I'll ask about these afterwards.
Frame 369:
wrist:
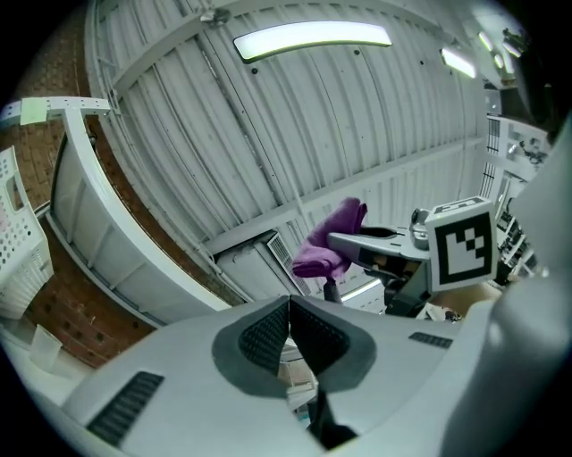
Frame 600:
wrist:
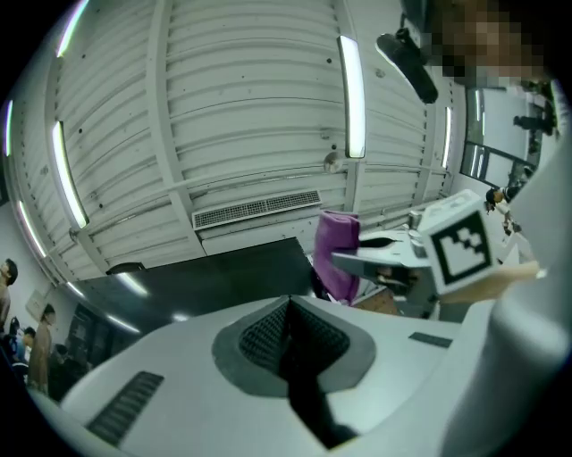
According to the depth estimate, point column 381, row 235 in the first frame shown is seventeen centimetres from the camera.
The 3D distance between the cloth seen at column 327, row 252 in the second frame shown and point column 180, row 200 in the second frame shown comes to one hundred thirty-three centimetres.
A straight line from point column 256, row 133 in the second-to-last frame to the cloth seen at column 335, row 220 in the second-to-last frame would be one hundred seventeen centimetres long.
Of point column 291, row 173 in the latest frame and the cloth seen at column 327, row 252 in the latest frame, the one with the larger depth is point column 291, row 173 in the latest frame.
